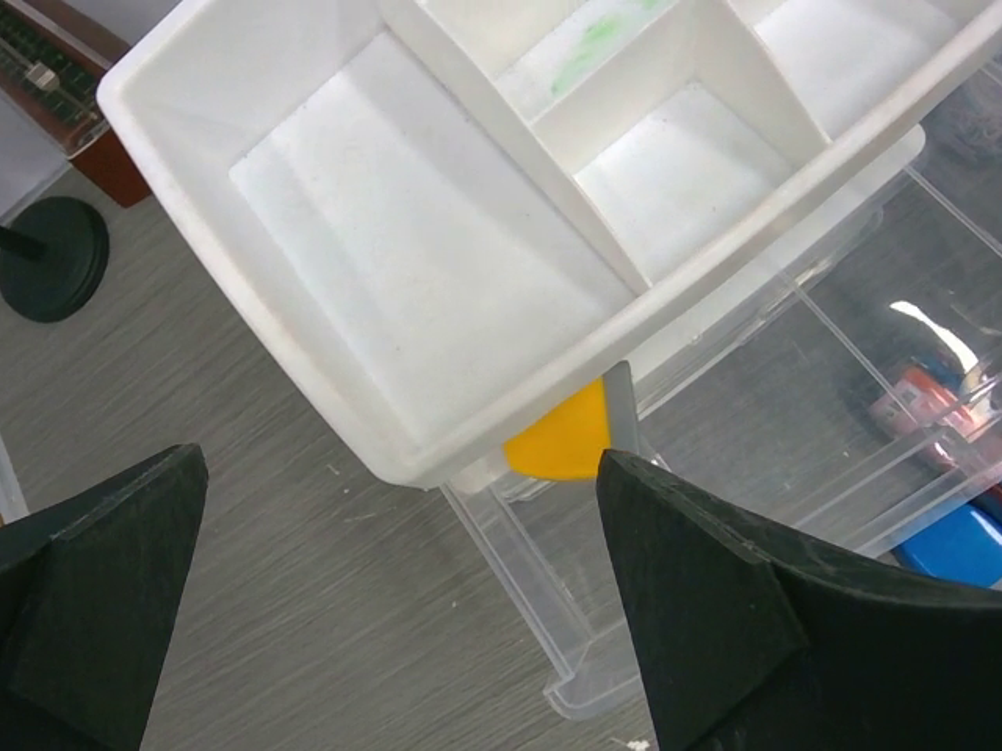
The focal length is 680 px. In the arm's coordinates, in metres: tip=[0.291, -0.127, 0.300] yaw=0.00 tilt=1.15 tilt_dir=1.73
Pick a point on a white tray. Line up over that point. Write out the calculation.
White tray: at (467, 180)
Going straight down, the gripper lands at: (554, 517)
Error right in the image ≈ -0.001 m
Error up in the image ≈ 0.112 m
Image right, in the arm's axes = (cos(yaw), sin(yaw)) = (cos(0.00), sin(0.00)) = (1.000, 0.000)
Image up, in the arm's axes = (-sin(yaw), cos(yaw)) = (0.000, 1.000)
Move = error right × image right + error up × image up = -0.001 × (1.000, 0.000) + 0.112 × (0.000, 1.000) = (-0.001, 0.112) m
Target = tip + move = (0.291, -0.127) + (-0.001, 0.112) = (0.290, -0.015) m
Distance to move = √((-0.001)² + 0.112²) = 0.112 m
Lined up before moving (within 0.02 m)? 0.112 ≥ 0.02, so no
